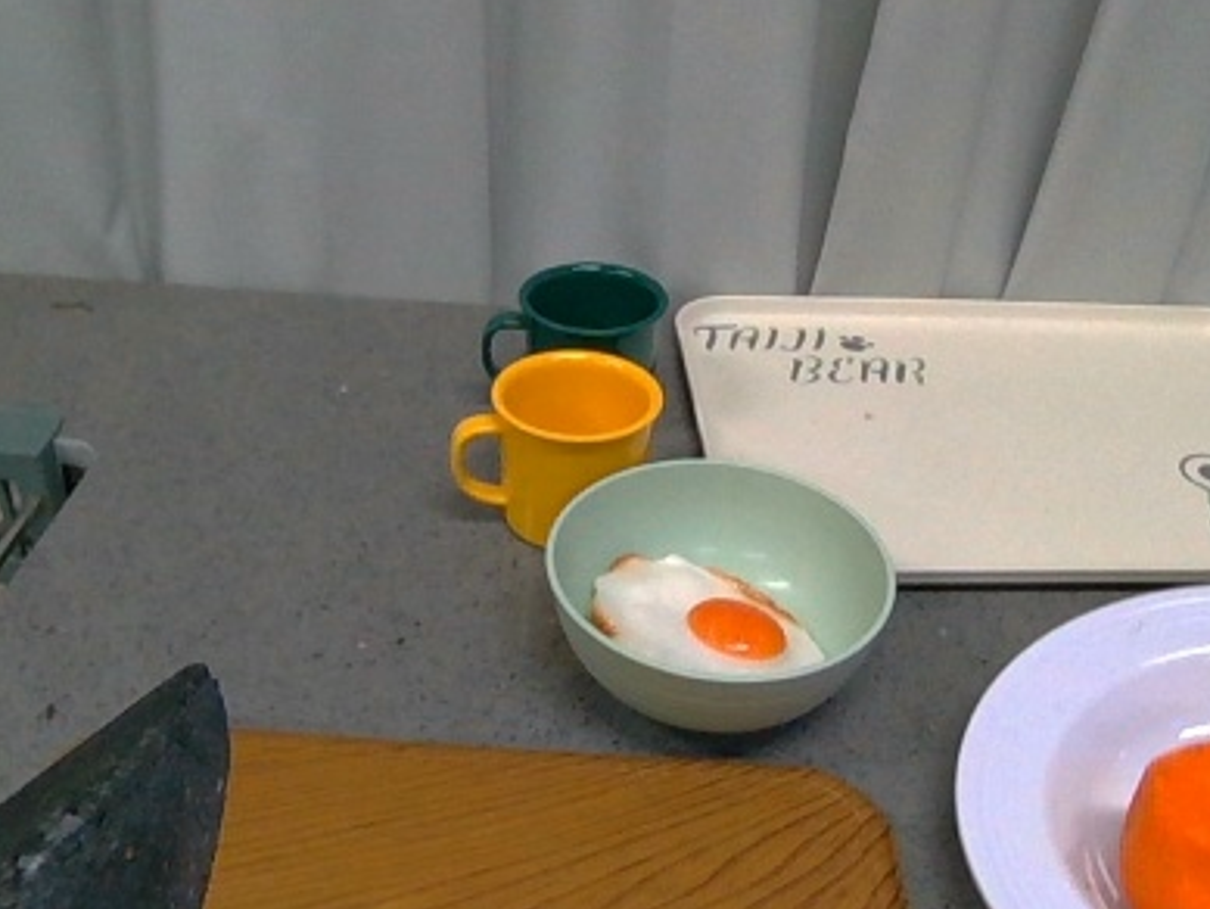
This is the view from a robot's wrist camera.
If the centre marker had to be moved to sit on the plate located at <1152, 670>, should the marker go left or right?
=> Right
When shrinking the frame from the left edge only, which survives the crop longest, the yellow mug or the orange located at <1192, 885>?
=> The orange
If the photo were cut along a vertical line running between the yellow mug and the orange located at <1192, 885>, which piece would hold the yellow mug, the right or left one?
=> Left
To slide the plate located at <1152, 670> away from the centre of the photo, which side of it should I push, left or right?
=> Left
